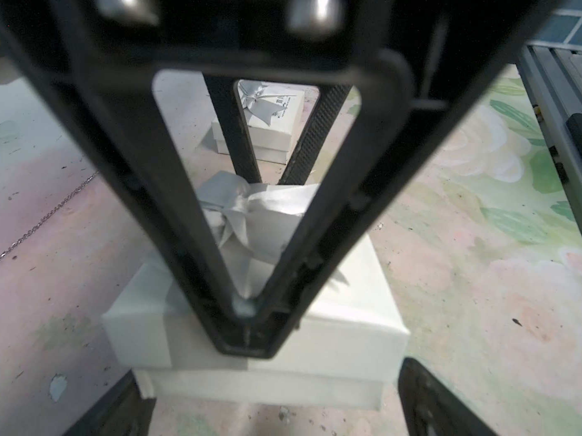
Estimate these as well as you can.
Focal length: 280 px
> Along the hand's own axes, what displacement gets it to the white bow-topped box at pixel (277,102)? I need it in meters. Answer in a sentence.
Along the gripper's own axes, the white bow-topped box at pixel (277,102) is offset from the fingertips by 0.002 m to the right, 0.050 m up and 0.208 m forward.
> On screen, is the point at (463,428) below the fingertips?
Yes.
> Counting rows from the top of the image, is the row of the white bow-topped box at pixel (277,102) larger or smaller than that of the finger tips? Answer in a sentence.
The row number is smaller for the white bow-topped box at pixel (277,102).
